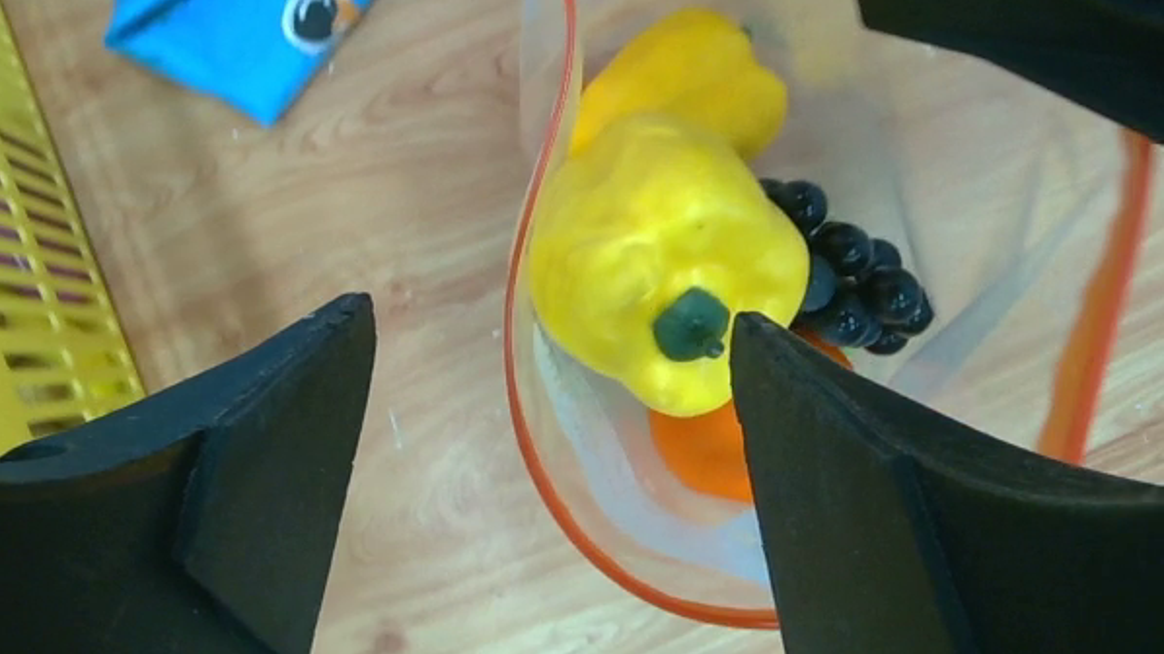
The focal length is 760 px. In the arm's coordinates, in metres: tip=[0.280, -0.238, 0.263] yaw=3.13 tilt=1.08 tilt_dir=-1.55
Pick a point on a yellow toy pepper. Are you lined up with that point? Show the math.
Yellow toy pepper: at (660, 240)
Spot straight below the gripper: (563, 339)
Gap right in the picture ~ 0.025 m
Gap up in the picture ~ 0.024 m
Picture right, in the arm's axes = (cos(yaw), sin(yaw)) = (cos(3.13), sin(3.13)) = (-1.000, 0.012)
Picture up, in the arm's axes = (-sin(yaw), cos(yaw)) = (-0.012, -1.000)
Move = gap right * picture right + gap up * picture up = 0.025 * (-1.000, 0.012) + 0.024 * (-0.012, -1.000) = (-0.025, -0.024) m
New position = tip + move = (0.280, -0.238) + (-0.025, -0.024) = (0.255, -0.262) m
Distance to move = sqrt((-0.025)**2 + (-0.024)**2) = 0.035 m
Lined up (within 0.02 m)? 0.035 >= 0.02, so no
